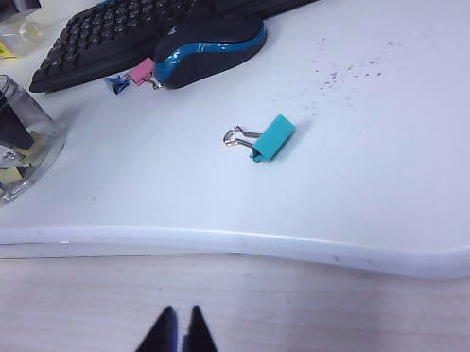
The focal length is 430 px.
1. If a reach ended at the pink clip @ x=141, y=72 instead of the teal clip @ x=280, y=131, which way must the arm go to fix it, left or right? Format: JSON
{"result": "right"}
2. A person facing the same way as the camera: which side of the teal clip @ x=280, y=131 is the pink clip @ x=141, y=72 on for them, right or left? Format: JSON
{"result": "left"}
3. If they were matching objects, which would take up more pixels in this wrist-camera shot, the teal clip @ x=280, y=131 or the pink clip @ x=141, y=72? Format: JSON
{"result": "the teal clip"}
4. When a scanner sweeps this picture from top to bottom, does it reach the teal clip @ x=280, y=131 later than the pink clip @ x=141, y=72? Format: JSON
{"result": "yes"}
